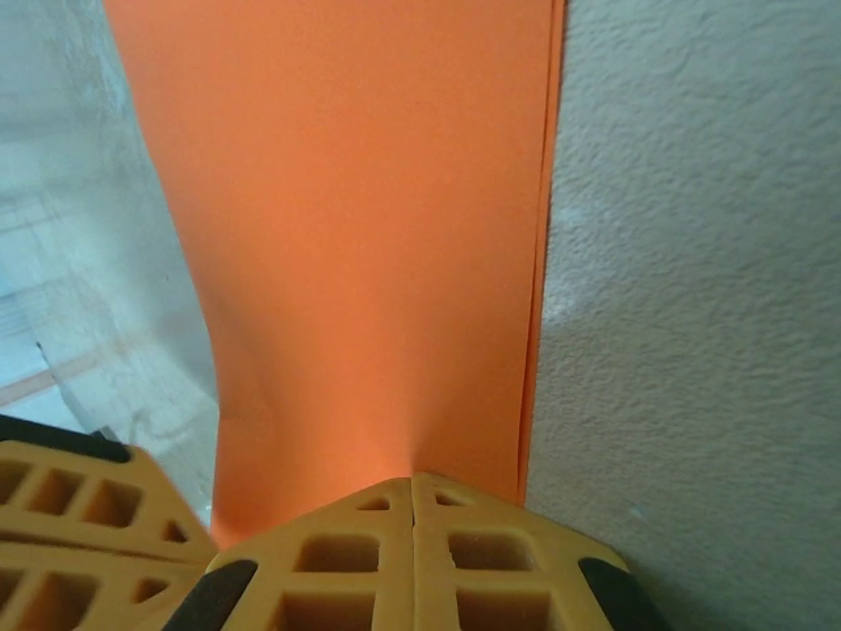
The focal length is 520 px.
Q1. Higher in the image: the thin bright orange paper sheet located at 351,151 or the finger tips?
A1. the thin bright orange paper sheet located at 351,151

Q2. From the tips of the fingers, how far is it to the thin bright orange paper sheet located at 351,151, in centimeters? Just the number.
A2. 6.1

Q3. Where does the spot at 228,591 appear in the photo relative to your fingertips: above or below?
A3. below

